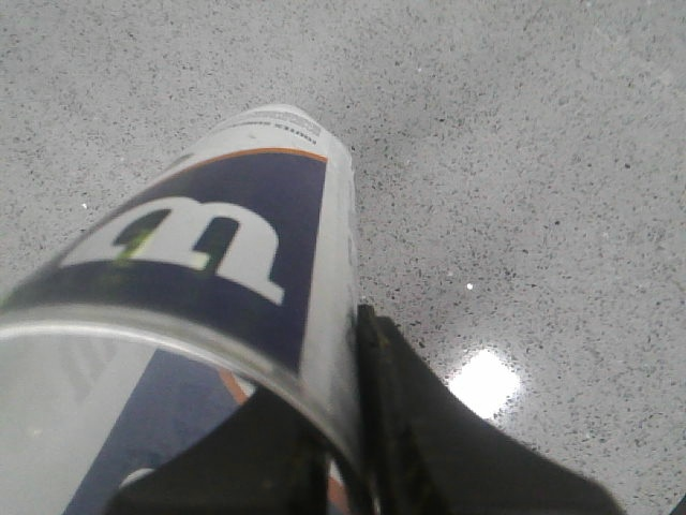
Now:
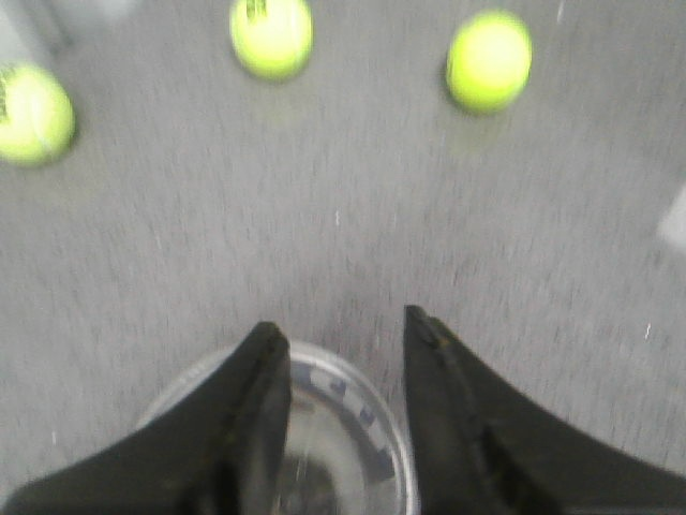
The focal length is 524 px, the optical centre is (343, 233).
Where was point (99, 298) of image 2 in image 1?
[157, 39]
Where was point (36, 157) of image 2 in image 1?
out of view
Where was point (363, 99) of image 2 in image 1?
out of view
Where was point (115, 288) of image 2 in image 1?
[172, 29]
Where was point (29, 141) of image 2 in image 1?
out of view
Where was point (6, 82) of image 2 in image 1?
out of view
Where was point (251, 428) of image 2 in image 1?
on the gripper
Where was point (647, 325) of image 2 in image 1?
out of view
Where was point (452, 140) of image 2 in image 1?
out of view
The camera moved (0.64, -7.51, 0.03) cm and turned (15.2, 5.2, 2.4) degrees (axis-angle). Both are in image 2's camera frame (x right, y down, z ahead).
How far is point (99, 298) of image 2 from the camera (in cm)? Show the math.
Same point in image 1: (157, 39)
Lens distortion: small
Corrected for the turn = (157, 39) rotated by (-15.2, -5.2, -2.4) degrees = (109, 191)
Shift in y = 191 − 298 = -107 px
Pixels from centre = 191 − 233 = -42 px
Depth = (focal length × move down − pixels from centre × move ahead) / shift = (524 × (-7.51) − (-42) × 0.03) / (-107) = (-3935.24 − (-1.26)) / (-107) = -3933.98 / (-107) = 36.8 cm
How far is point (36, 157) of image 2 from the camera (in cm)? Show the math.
Same point in image 1: out of view, so can't triangulate
Depth ≈ 39.9 cm
